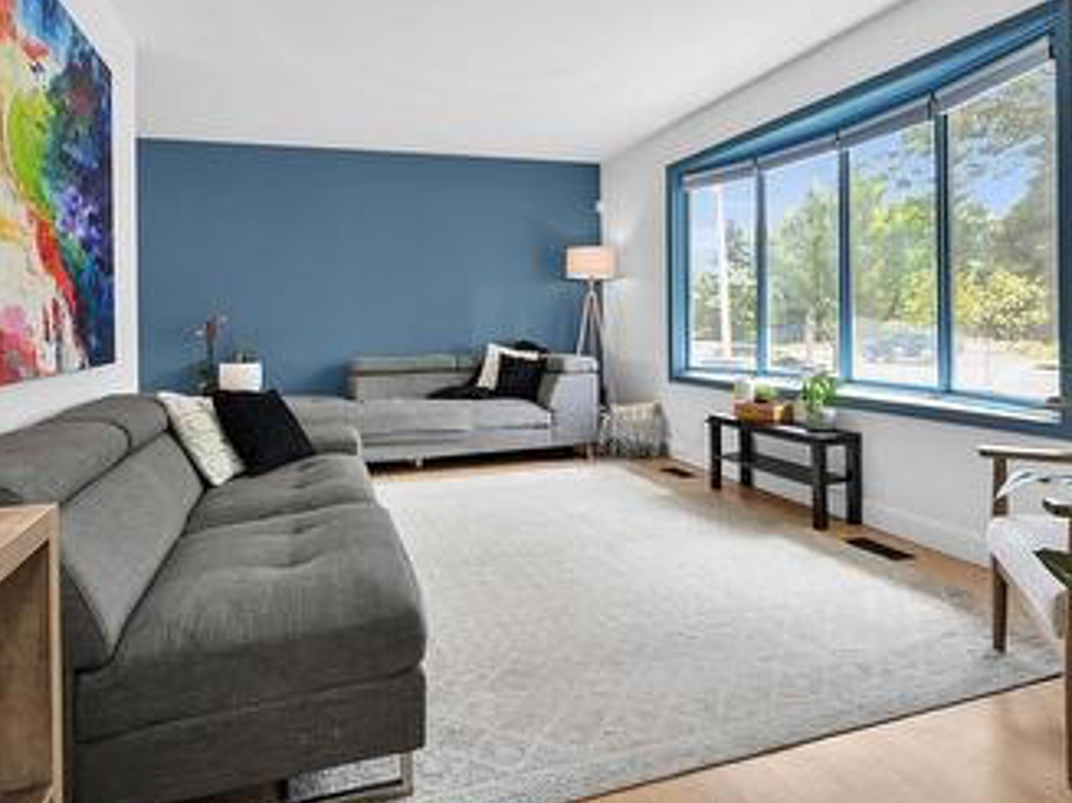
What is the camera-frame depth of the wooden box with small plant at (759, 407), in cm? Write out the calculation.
Opposite edges: (733, 402), (793, 406)
Physical size across the line of sight ~ 34.6 cm
Apparent size = sqrt((793 - 733)**2 + (406 - 402)**2) = 60 px
Focal length ~ 670 px
Depth = focal length * physical size / apparent size = 670 * 34.6 / 60 = 386.4 cm
